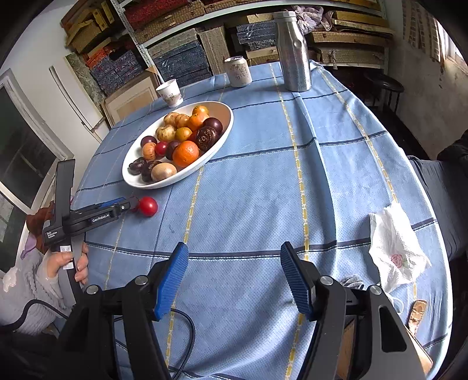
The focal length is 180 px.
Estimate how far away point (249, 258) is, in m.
0.200
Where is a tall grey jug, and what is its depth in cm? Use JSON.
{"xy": [298, 54], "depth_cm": 28.2}
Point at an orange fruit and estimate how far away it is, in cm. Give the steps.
Location: (186, 153)
Endpoints: (175, 164), (195, 144)
Size in pixels = sqrt((195 - 175)**2 + (164 - 144)**2) = 28 px
Real size ~ 4.6 cm
Depth = focal length * real size / size in pixels = 180 * 4.6 / 28 = 29.6 cm
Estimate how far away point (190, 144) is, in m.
0.275
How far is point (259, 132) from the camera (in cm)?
31.1
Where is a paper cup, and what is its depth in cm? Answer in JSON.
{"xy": [169, 91], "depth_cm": 45.8}
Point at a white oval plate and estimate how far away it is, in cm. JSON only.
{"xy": [218, 110], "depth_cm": 35.2}
